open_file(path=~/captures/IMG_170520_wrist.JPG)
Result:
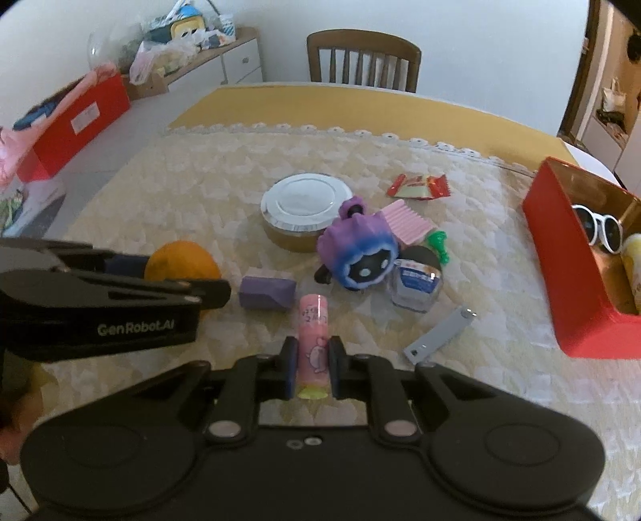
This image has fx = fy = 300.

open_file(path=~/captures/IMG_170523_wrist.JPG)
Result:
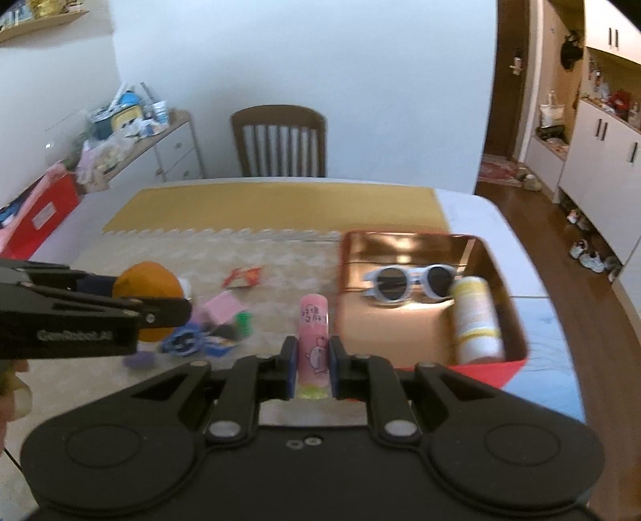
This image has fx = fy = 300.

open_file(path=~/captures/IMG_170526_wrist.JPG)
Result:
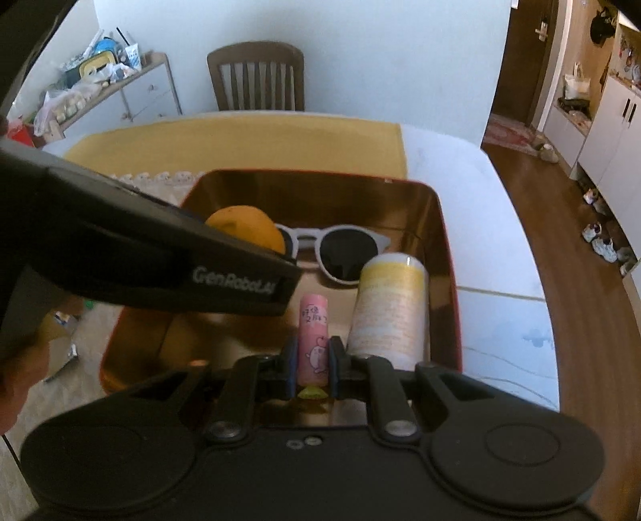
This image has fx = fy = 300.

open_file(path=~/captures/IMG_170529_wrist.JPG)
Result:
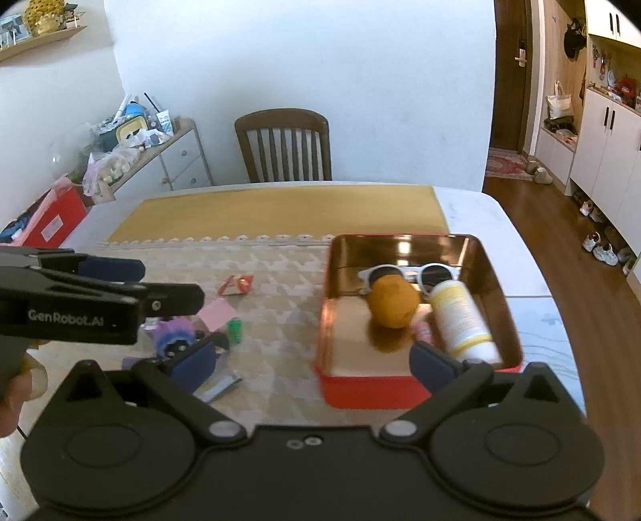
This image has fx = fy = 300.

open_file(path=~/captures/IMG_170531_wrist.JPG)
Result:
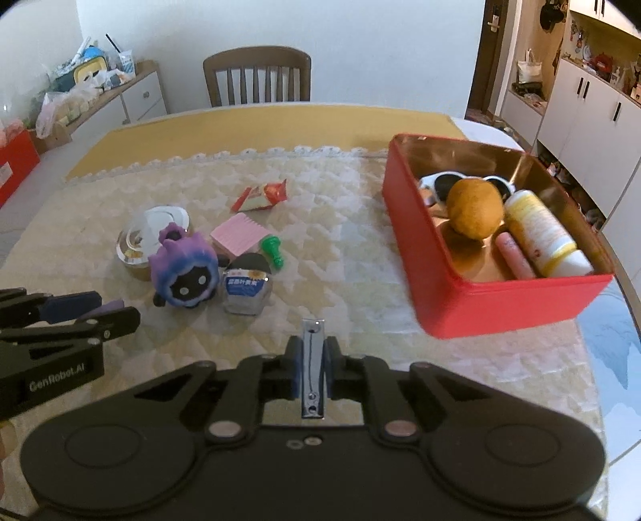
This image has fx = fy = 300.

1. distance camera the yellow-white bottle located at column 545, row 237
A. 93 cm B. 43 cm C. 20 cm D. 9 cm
C. 20 cm
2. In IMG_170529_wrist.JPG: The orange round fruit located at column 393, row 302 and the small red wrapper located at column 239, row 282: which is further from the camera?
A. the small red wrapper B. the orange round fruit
A. the small red wrapper
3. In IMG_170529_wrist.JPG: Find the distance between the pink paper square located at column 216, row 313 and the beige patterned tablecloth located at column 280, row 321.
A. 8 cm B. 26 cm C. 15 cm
A. 8 cm
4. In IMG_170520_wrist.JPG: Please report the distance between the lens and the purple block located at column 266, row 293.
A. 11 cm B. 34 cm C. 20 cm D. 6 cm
C. 20 cm
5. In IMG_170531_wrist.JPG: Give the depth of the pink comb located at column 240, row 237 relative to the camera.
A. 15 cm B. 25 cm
B. 25 cm
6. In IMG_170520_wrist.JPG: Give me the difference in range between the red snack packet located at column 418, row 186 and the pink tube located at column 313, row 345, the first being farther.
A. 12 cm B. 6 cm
A. 12 cm
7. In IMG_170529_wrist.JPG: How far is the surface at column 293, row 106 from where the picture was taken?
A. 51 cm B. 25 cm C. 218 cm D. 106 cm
D. 106 cm
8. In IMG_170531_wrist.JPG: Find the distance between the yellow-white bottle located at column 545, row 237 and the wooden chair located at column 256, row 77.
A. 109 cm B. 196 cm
A. 109 cm
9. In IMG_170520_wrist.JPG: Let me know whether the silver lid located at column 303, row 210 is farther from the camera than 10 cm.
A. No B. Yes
B. Yes
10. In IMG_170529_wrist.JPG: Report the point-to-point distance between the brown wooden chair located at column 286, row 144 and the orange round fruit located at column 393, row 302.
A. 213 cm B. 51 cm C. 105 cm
C. 105 cm
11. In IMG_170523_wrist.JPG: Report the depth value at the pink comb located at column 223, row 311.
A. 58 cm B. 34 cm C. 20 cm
B. 34 cm
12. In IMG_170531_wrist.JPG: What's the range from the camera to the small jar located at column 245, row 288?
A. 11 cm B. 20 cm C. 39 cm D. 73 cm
B. 20 cm
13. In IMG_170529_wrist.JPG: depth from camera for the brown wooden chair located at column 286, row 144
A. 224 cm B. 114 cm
B. 114 cm
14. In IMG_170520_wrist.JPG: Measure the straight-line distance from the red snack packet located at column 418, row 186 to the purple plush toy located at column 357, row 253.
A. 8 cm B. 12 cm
B. 12 cm
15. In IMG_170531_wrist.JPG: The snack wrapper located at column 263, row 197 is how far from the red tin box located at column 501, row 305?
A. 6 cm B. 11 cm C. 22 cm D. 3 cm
C. 22 cm
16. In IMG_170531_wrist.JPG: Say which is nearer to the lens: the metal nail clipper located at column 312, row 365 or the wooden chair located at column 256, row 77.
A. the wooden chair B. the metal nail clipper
B. the metal nail clipper
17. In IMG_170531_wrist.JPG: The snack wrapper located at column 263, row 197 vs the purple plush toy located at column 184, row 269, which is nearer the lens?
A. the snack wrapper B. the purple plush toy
B. the purple plush toy
